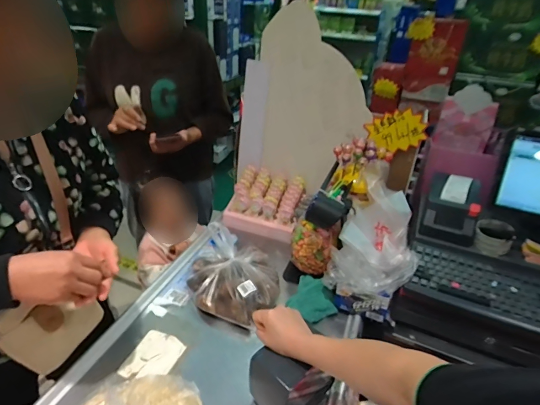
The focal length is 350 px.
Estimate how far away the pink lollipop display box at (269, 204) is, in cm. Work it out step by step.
Edge pixels: (223, 212), (293, 231)
True size ≈ 23.9 cm
Size in the image = √((293 - 223)² + (231 - 212)²) = 73 px
Depth = focal length × true size / size in the image = 350 × 23.9 / 73 = 114.6 cm
